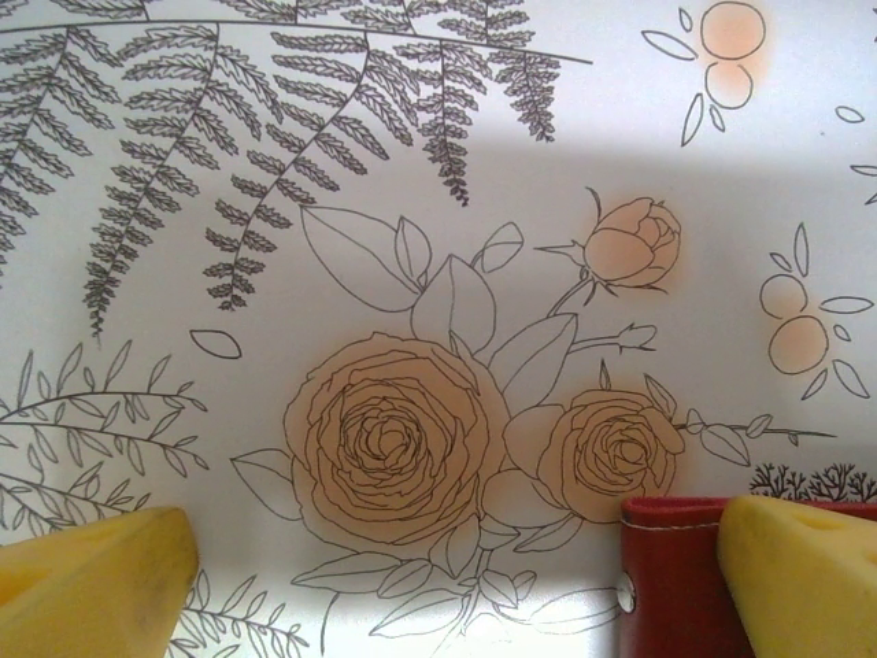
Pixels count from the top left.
Q: Relative to my fingertips, how far to the side is the red card holder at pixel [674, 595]?
A) left by 3.9 cm B) right by 3.9 cm
A: B
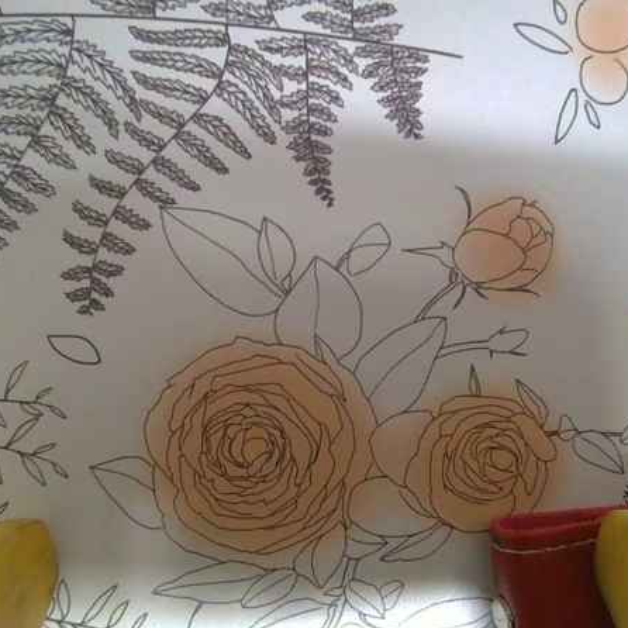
Q: Relative to my fingertips, how far to the side is the red card holder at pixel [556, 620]?
A) left by 4.0 cm B) right by 4.0 cm
A: B
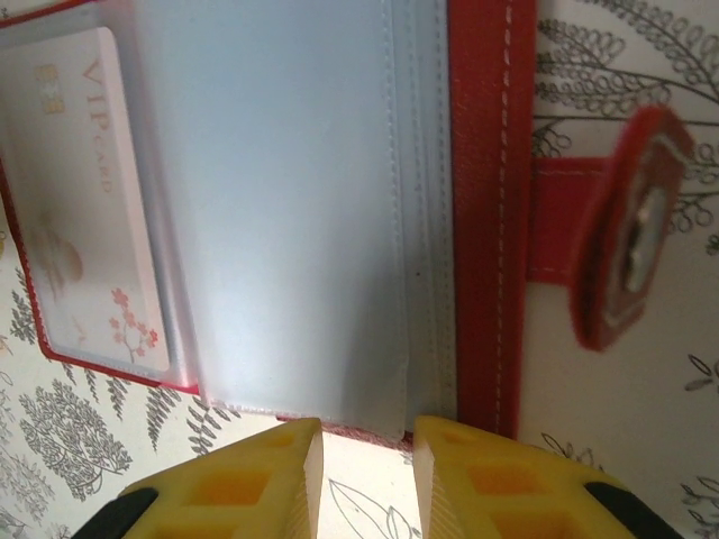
Q: Relative to my fingertips, how far to the side is the pale VIP credit card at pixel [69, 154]?
A) left by 7.8 cm B) right by 7.8 cm
A: A
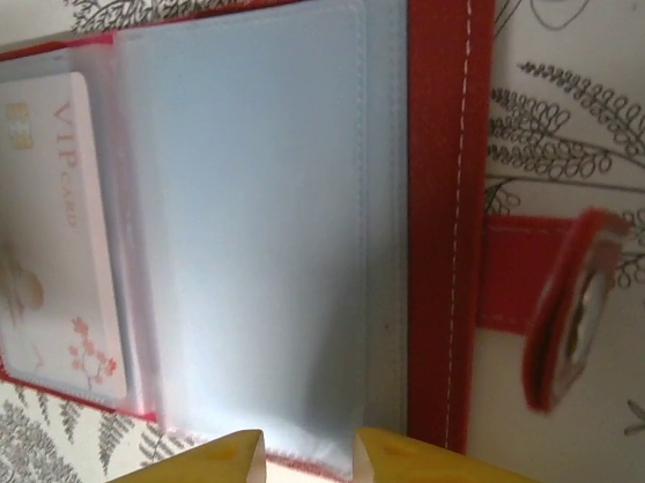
Q: Relative to my fingertips, how far to the side is the pale VIP credit card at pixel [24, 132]?
A) left by 7.5 cm B) right by 7.5 cm
A: A
